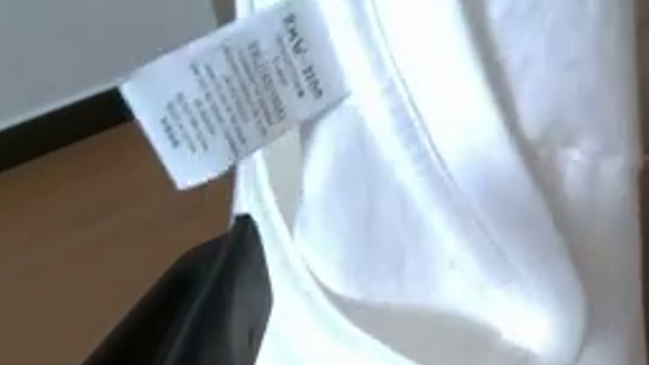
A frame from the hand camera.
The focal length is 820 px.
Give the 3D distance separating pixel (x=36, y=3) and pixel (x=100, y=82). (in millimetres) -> Somewhere around 220 millimetres.
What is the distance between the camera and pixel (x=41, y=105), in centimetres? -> 190 centimetres, roughly.
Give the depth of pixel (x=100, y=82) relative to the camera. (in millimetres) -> It's roughly 1936 millimetres from the lens.
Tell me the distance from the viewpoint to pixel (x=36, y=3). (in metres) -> Somewhere near 1.77 metres.
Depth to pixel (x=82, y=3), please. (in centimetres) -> About 182 centimetres from the camera.
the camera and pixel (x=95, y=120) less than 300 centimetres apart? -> Yes
